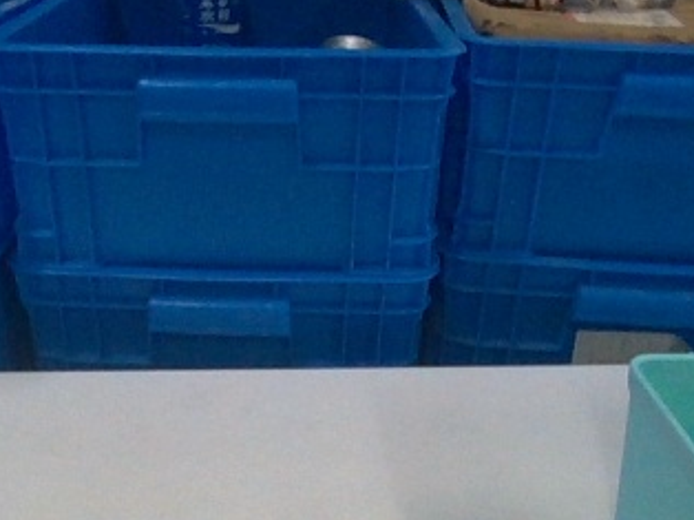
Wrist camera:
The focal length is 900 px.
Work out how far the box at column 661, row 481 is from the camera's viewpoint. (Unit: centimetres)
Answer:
41.1 centimetres or so.
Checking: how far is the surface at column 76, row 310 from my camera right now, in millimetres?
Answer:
656 millimetres.
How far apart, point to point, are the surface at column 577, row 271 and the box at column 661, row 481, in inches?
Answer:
That's roughly 11.7 inches.
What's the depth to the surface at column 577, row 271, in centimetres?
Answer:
It's about 69.3 centimetres away.
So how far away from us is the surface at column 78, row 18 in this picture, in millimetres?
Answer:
I'd say 798 millimetres.
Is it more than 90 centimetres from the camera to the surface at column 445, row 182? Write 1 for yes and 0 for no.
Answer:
0
